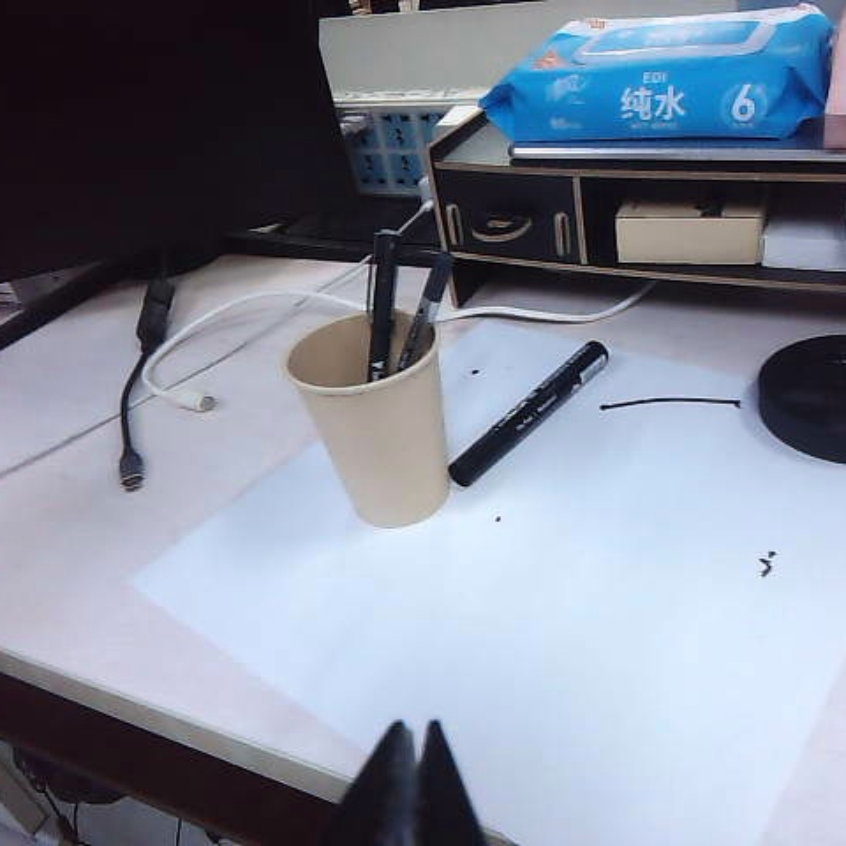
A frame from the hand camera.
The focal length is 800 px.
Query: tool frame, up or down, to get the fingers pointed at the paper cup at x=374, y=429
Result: down
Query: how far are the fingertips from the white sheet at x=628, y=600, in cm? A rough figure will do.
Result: 27 cm
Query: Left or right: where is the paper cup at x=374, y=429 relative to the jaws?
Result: left
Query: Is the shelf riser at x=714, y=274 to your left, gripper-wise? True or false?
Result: false
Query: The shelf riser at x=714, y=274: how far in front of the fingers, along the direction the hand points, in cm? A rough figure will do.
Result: 42 cm
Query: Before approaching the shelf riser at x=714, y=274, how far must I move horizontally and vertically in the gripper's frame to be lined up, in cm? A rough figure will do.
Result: right 14 cm, down 10 cm
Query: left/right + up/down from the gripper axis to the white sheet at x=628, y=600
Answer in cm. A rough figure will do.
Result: right 6 cm, down 17 cm
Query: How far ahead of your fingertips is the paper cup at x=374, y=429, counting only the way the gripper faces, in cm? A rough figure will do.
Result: 25 cm
